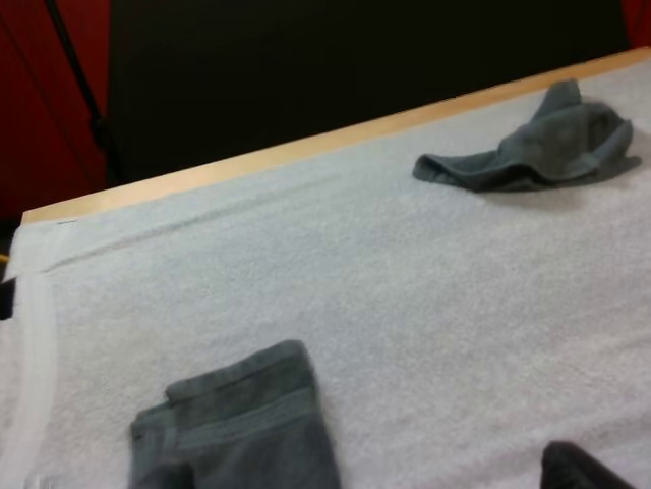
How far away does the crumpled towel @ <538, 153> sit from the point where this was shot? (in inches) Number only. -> 24.0
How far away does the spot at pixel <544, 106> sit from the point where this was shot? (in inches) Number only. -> 26.2
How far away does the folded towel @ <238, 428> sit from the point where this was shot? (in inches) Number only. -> 16.8
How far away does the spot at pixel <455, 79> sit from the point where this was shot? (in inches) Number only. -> 42.3
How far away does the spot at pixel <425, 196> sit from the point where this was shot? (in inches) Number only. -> 24.3
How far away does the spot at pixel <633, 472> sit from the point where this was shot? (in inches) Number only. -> 15.0
